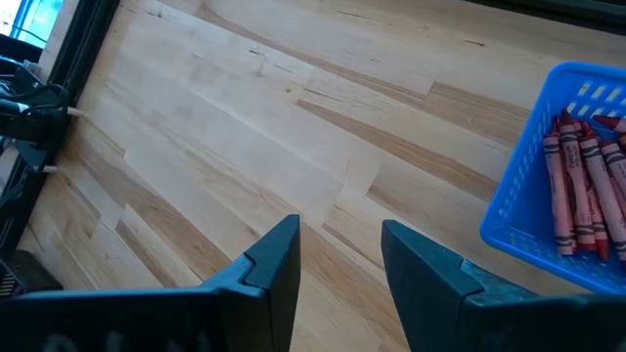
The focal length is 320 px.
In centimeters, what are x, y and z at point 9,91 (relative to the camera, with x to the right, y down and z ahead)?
(-50.4, -13.7, 51.3)

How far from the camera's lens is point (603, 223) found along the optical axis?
0.647 ft

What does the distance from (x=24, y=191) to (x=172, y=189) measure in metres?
0.348

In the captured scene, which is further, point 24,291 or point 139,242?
point 24,291

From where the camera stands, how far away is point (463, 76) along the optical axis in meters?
0.258

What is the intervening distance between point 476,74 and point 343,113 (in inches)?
4.57

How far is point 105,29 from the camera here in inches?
20.19

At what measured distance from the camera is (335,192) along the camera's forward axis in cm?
29.7

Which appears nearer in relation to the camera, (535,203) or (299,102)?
(535,203)

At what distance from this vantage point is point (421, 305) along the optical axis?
7.7 centimetres

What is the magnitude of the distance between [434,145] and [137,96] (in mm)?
415

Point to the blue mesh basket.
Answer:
(548, 176)

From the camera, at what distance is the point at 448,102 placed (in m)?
0.260

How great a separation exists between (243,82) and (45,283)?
0.432 meters

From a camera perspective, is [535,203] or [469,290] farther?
[535,203]

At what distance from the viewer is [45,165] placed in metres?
0.519

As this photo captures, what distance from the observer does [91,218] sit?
0.470 m

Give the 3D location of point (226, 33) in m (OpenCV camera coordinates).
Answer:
(-0.113, -0.174, 0.387)
